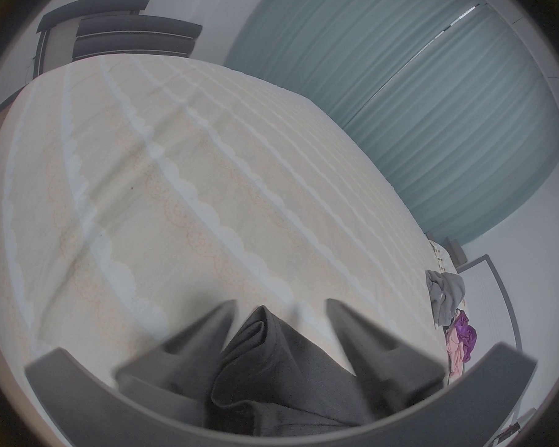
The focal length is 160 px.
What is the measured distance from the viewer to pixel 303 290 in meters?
0.139

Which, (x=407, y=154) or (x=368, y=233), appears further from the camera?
(x=407, y=154)

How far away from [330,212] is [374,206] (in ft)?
0.786

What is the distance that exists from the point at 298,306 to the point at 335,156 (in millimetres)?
412

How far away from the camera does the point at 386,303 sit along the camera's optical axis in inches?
8.11

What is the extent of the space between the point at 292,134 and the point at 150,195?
30.5cm

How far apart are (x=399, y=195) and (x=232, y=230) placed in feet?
5.326

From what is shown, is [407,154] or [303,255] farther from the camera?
[407,154]

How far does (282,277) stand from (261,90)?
561 mm

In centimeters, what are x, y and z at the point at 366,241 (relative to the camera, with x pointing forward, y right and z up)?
(26.1, 15.3, -3.3)

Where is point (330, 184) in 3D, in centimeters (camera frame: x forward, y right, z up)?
(29.2, 9.7, 7.5)

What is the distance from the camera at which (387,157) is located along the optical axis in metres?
1.151

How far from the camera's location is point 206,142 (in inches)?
6.49

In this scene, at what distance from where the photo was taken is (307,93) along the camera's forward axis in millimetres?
1187

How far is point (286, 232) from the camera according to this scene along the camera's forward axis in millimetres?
165

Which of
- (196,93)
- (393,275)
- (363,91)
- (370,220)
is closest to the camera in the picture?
(196,93)

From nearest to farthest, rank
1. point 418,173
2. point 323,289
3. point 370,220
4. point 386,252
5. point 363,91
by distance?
1. point 323,289
2. point 386,252
3. point 370,220
4. point 363,91
5. point 418,173

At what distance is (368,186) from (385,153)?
3.373 ft

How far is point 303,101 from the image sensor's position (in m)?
0.750

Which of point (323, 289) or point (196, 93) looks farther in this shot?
point (196, 93)

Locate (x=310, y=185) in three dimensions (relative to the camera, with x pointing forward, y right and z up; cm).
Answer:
(24.5, 4.9, 5.9)

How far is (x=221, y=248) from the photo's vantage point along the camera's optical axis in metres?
0.118

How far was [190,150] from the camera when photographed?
0.146m
